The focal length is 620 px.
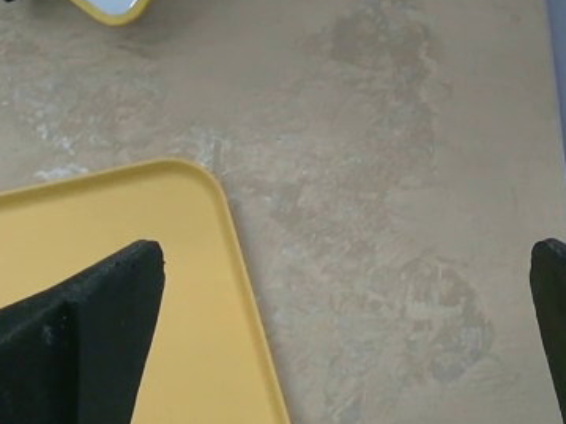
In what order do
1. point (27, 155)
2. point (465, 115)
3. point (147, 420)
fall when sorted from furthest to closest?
1. point (465, 115)
2. point (27, 155)
3. point (147, 420)

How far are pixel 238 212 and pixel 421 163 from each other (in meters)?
0.134

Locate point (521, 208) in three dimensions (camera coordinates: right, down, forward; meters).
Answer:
(0.174, -0.002, 0.438)

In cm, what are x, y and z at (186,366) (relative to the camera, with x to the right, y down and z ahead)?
(-5.5, 9.0, 37.2)

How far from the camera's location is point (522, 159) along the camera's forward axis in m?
0.447

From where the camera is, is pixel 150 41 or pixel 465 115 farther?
pixel 465 115

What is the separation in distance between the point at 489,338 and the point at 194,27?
0.291m

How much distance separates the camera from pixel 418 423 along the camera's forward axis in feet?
1.282

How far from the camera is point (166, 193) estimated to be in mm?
393

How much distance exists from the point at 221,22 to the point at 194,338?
21.2cm

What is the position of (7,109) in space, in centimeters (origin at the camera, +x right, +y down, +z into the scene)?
(-16.6, -6.3, 39.1)

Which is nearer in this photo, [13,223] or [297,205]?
[13,223]

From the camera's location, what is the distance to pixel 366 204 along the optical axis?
418mm

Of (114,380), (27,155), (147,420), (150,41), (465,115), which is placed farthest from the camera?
(465,115)

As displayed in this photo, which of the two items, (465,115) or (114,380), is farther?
(465,115)

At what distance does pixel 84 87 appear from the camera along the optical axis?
0.403 m

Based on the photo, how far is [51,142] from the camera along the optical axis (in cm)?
39.1

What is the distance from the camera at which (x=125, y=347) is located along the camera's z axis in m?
0.130

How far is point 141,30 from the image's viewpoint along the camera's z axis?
16.43 inches

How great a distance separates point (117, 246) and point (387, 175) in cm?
18.1

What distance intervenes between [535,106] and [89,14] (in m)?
0.328

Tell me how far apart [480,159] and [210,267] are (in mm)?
208

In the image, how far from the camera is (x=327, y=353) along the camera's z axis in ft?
1.283
